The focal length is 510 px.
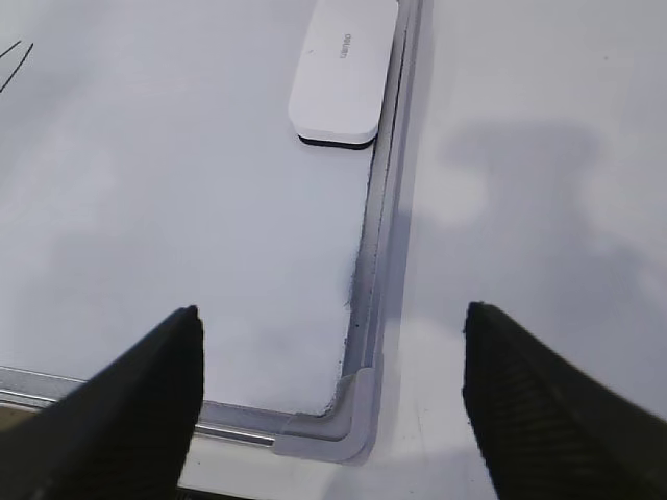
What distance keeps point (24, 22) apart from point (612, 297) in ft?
1.61

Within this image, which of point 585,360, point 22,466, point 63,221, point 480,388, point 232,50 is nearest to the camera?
point 22,466

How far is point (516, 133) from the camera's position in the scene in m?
0.36

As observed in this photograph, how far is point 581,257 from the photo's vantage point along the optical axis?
312 mm

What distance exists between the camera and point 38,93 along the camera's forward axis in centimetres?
39.1

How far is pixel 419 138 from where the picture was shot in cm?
35.8

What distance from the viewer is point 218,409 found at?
0.878 ft

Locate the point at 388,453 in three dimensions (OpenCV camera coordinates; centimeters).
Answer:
(2.7, 11.5, 26.5)

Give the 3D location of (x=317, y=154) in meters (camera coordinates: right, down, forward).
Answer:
(-0.013, -0.052, 0.350)

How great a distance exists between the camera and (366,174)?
0.34 meters

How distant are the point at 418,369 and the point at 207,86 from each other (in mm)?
253

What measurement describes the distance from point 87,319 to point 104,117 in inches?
6.13

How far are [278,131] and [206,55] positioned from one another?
97 millimetres

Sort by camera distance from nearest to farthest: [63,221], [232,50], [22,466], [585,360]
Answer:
[22,466]
[585,360]
[63,221]
[232,50]

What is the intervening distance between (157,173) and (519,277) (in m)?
0.24

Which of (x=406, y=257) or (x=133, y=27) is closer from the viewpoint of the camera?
(x=406, y=257)

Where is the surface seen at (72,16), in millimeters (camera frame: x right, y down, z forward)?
(-220, -179, 430)

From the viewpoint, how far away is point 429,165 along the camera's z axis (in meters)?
0.35

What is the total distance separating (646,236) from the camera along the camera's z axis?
31.6 centimetres

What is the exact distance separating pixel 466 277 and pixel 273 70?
0.21 m

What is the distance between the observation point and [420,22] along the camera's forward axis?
1.344ft

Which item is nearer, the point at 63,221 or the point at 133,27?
the point at 63,221

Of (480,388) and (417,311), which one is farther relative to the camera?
(417,311)
